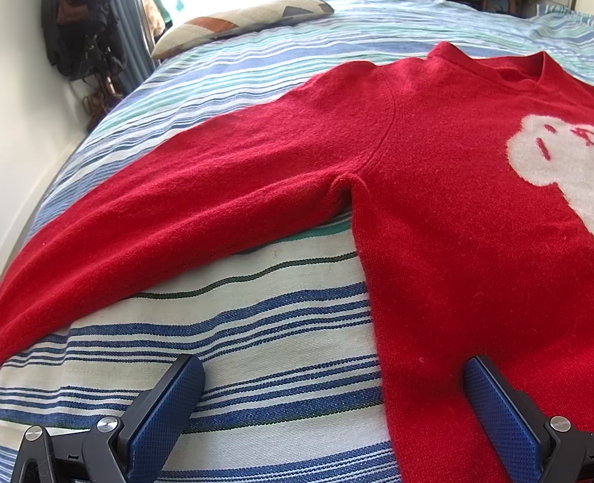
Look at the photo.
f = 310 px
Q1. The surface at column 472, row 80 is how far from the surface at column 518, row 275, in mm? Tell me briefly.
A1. About 186 mm.

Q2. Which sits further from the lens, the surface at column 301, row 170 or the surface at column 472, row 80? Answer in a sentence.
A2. That's the surface at column 472, row 80.

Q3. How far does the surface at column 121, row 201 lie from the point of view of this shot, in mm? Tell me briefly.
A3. Close to 151 mm.

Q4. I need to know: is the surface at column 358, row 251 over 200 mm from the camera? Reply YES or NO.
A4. NO

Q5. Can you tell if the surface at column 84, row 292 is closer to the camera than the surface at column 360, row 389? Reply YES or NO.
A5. NO

